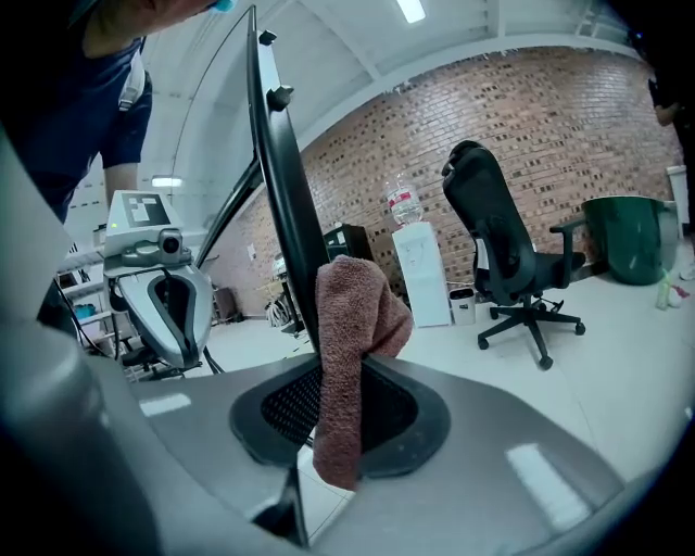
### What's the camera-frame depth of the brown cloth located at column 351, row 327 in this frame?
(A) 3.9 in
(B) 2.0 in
A

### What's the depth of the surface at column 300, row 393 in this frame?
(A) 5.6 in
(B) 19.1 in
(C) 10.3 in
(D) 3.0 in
D

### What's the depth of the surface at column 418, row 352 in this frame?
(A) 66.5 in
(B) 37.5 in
B

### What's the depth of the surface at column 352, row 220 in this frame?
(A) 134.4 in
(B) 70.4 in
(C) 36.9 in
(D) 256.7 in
B

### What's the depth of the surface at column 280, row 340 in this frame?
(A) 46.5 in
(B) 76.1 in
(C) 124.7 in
B

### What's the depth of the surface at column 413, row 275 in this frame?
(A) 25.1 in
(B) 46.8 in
B

